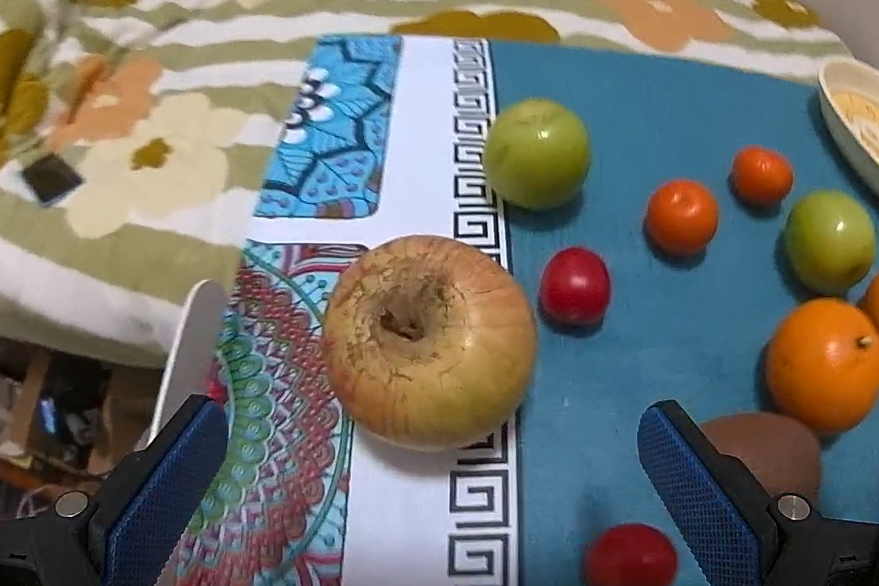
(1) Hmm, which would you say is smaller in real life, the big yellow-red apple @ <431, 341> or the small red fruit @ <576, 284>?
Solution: the small red fruit
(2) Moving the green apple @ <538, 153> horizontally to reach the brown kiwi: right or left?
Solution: right
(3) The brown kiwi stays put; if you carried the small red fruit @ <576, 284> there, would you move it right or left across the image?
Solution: right
